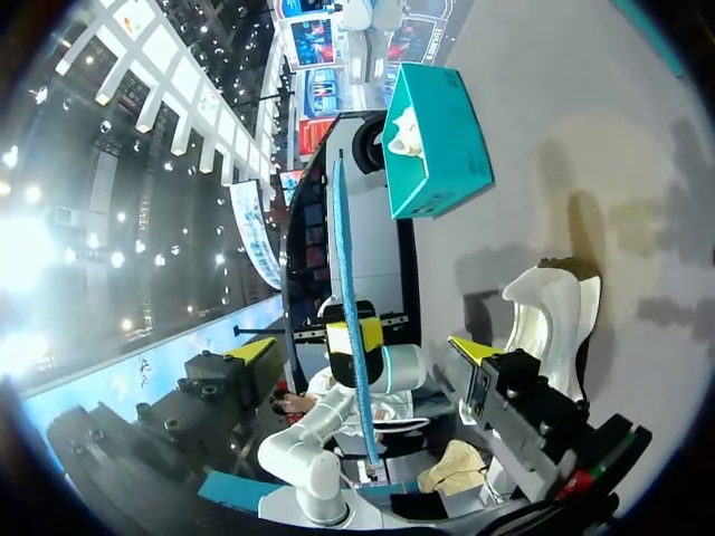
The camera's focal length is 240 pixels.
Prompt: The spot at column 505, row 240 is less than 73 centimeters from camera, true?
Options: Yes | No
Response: Yes

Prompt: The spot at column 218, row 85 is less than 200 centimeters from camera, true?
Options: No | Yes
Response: No

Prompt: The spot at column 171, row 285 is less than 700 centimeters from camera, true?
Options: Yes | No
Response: Yes

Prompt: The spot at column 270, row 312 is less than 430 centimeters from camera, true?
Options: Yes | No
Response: No

